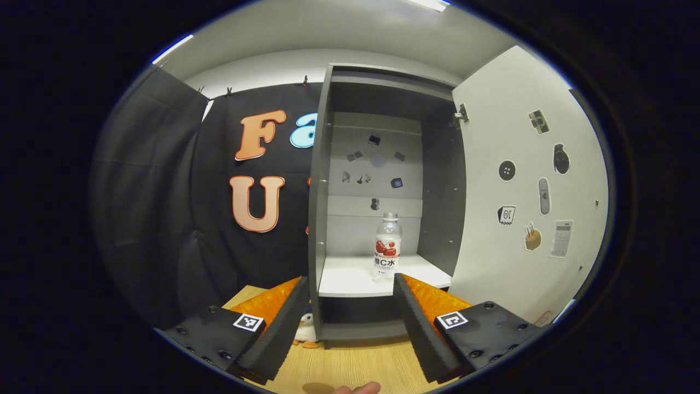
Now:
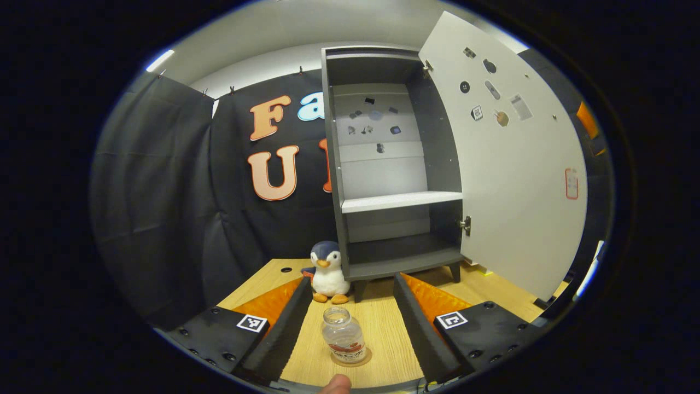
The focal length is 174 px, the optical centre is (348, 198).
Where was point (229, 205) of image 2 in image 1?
[207, 226]
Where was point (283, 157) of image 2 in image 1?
[266, 187]
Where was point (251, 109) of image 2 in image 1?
[242, 120]
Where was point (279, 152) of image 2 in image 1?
[263, 181]
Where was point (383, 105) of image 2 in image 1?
[389, 148]
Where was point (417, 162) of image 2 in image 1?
[413, 221]
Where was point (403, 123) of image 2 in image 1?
[407, 175]
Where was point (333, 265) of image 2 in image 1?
[306, 323]
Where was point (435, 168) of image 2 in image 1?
[430, 238]
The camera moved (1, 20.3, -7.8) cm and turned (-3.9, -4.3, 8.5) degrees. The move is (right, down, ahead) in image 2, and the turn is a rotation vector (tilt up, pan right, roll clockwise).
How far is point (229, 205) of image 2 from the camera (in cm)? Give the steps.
Match in image 1: (207, 226)
Lens distortion: too large to triangulate
Depth by eye ≈ 93.6 cm
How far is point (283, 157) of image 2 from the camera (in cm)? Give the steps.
Match in image 1: (266, 187)
Lens distortion: too large to triangulate
Depth by eye ≈ 94.5 cm
